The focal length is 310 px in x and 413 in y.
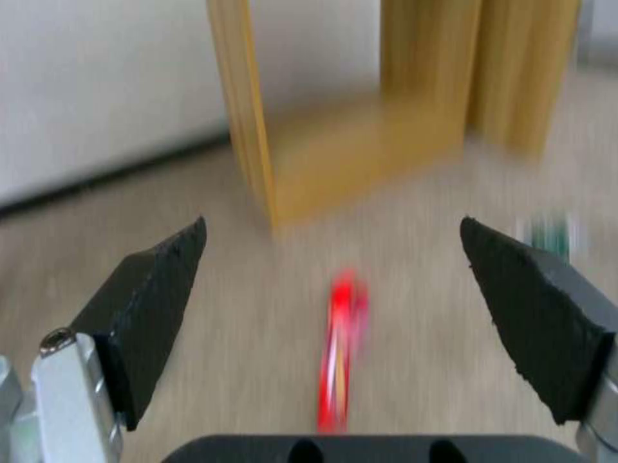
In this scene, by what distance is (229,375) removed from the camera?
0.493 metres

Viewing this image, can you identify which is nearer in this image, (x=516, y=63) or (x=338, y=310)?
(x=338, y=310)

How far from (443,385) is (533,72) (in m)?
0.634

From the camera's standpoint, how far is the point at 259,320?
560 millimetres

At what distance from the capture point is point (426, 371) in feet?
1.483

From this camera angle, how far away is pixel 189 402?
0.470 meters

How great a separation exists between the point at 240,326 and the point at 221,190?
428 millimetres

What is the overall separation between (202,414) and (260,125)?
40.0 cm

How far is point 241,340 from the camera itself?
21.03 inches

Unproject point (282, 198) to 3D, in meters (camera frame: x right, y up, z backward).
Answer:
(-0.060, 0.055, -0.709)

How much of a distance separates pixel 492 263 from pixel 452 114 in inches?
33.14

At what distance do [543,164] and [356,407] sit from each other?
704mm

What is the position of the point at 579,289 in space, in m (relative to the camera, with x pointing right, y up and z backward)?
(0.070, -0.011, -0.080)

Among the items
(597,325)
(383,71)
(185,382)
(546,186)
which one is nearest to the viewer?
(597,325)

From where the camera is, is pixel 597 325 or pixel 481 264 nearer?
pixel 597 325

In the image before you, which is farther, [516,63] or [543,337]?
[516,63]

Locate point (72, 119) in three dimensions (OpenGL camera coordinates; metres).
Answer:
(-0.686, 0.243, -0.902)

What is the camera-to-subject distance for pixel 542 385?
0.278 feet

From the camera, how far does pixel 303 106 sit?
1.019 meters

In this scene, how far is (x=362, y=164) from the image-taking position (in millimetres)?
769

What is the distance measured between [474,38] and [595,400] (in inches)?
33.80

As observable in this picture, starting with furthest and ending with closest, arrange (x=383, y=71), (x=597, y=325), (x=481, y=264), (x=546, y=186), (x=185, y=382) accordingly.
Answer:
(x=383, y=71) → (x=546, y=186) → (x=185, y=382) → (x=481, y=264) → (x=597, y=325)

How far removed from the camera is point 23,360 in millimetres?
569
